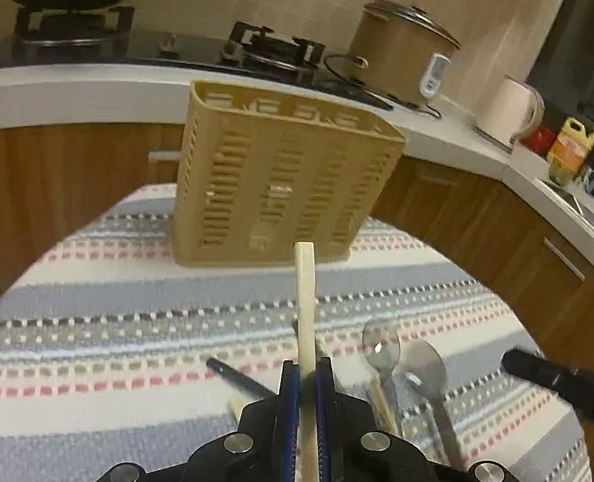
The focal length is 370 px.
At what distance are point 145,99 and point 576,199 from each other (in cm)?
134.4

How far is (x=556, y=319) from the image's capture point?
2.338 ft

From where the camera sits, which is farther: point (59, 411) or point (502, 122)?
point (502, 122)

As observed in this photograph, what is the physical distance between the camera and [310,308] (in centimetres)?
12.4

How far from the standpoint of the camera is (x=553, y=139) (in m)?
1.179

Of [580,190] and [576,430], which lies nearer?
[576,430]

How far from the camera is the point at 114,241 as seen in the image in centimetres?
30.1

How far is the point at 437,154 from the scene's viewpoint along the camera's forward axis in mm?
653

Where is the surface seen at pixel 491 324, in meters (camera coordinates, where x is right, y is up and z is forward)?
(0.229, -0.094, 0.378)

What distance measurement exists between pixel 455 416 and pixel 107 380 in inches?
10.76

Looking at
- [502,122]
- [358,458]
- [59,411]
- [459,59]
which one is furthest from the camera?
[459,59]

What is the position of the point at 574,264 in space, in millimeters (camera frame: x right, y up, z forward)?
(647, -35, 675)

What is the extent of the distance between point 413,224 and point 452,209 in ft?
0.438

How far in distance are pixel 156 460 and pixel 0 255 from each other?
397mm

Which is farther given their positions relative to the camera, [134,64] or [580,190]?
[580,190]

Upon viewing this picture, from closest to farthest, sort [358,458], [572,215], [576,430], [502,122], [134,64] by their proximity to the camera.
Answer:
[358,458] → [576,430] → [134,64] → [572,215] → [502,122]

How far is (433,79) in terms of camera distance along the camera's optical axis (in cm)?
82.3

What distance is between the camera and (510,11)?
3.278ft

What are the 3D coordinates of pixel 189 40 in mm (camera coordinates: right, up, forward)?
(-226, 429, 665)

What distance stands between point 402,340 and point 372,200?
0.135m

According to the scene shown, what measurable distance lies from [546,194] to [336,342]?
0.749m

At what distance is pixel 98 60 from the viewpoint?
0.374 m

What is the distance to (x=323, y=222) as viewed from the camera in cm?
33.5
